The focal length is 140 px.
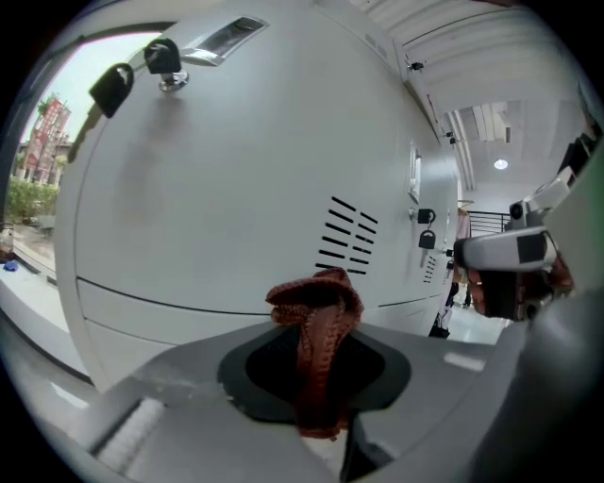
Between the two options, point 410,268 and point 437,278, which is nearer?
point 410,268

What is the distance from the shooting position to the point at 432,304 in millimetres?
357

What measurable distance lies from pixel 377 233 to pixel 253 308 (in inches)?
5.40

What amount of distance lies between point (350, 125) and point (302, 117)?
0.176ft

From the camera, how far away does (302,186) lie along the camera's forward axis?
96mm

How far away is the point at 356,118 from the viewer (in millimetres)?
112

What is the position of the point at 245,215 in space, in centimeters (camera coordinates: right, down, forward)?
(-3.6, -1.8, 8.1)

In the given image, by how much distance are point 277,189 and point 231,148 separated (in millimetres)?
39

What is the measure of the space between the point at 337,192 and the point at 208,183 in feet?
0.304

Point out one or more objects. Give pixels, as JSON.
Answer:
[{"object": "key", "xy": [113, 87]}, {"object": "reddish-brown cloth", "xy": [316, 307]}]

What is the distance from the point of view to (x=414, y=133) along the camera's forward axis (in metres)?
0.183

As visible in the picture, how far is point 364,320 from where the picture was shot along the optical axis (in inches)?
6.18

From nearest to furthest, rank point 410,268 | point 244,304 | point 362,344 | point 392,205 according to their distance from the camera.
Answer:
point 362,344 → point 244,304 → point 392,205 → point 410,268

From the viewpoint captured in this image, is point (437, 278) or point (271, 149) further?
point (437, 278)

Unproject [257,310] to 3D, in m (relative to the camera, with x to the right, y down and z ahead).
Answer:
(-0.034, 0.046, 0.092)

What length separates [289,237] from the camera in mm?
97

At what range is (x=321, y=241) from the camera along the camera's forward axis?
110 millimetres

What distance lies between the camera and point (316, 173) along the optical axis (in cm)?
10.0
